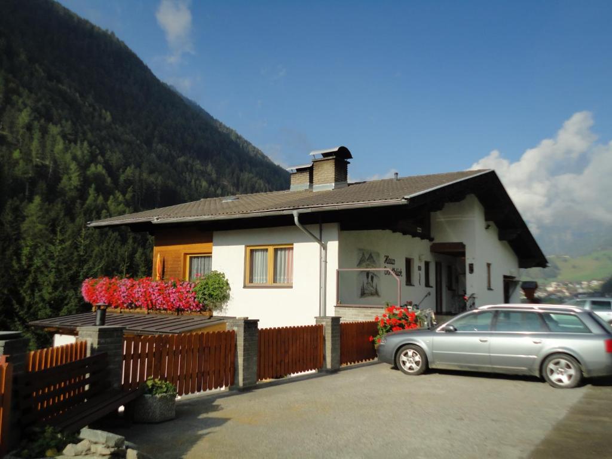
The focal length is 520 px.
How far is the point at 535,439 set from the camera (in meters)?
5.95

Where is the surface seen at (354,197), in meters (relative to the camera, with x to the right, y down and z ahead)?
(1.33, -0.89, 14.44)

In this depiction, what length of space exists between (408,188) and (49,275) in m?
31.7

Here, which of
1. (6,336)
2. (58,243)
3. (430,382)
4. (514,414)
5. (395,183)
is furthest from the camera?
(58,243)

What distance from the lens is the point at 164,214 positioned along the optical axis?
1902 cm

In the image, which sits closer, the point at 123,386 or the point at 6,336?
the point at 6,336

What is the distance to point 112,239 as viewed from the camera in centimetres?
6209

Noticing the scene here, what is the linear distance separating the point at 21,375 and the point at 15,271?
3871 cm

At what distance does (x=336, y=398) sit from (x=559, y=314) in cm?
437

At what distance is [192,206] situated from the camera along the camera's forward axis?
69.1 ft

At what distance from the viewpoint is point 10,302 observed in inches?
1398

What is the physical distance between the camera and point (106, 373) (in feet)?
22.7

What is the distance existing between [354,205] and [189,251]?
287 inches

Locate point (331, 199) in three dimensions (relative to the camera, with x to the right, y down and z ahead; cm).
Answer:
(72, -83, 1470)

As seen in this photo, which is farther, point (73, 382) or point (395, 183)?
point (395, 183)

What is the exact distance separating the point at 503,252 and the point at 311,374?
1646cm

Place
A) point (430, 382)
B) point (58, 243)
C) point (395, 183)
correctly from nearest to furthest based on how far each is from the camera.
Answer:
point (430, 382)
point (395, 183)
point (58, 243)

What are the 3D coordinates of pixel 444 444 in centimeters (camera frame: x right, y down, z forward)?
(154, 239, 579)

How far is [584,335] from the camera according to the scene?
8930 millimetres

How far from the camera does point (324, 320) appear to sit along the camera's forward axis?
447 inches

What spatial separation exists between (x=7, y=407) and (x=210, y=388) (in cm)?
404

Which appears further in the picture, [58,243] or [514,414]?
[58,243]

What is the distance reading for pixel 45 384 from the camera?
18.3 ft
